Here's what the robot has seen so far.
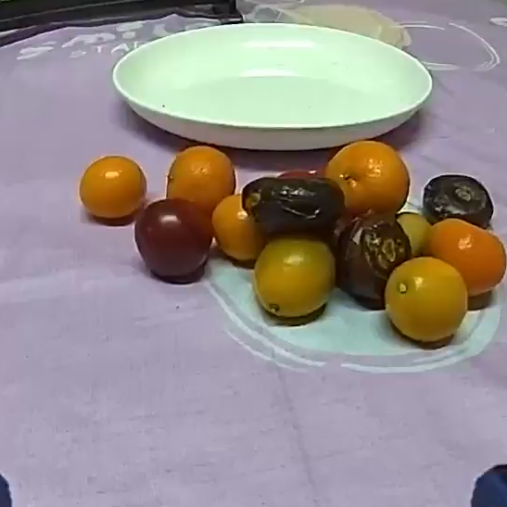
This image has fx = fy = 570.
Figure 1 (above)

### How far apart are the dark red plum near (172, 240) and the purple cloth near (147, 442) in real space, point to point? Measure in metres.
0.101 meters

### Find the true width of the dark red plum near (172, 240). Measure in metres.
0.038 meters

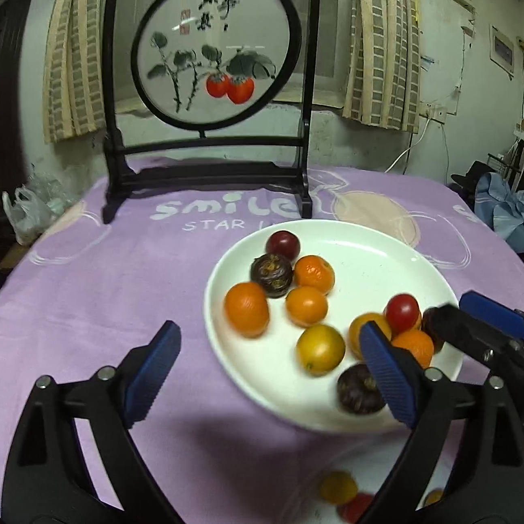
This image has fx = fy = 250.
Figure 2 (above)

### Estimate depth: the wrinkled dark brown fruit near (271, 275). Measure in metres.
0.240 meters

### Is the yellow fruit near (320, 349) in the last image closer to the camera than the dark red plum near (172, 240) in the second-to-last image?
yes

